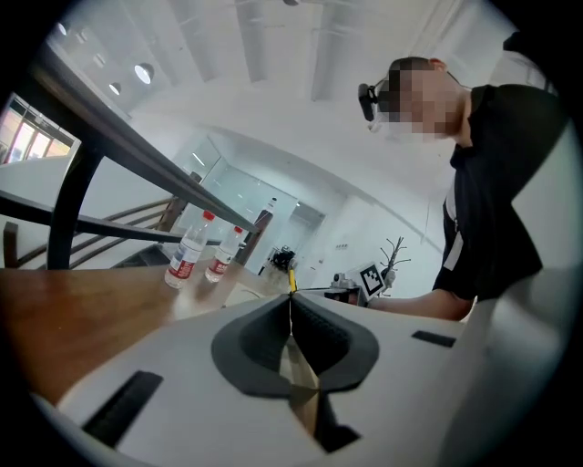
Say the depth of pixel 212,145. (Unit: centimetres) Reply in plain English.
Looks like 323 cm.
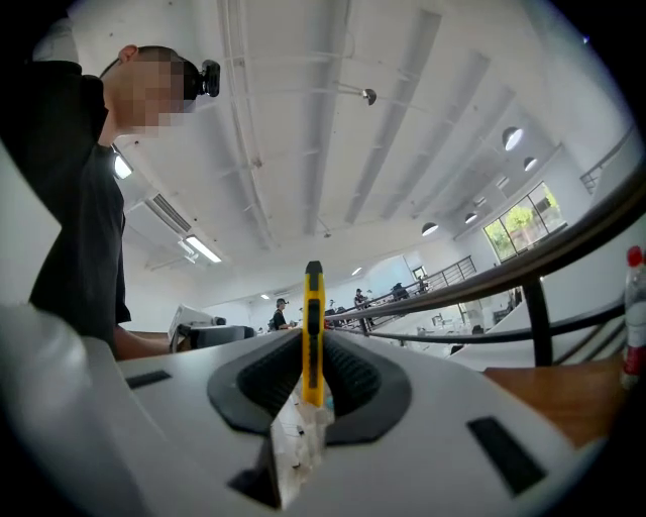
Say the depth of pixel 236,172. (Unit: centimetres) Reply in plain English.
Looks like 228 cm.
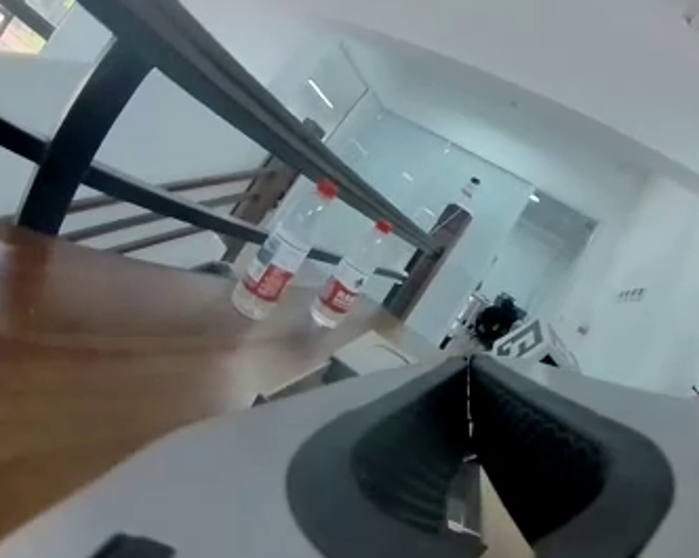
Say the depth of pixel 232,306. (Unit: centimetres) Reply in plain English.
Looks like 51 cm.
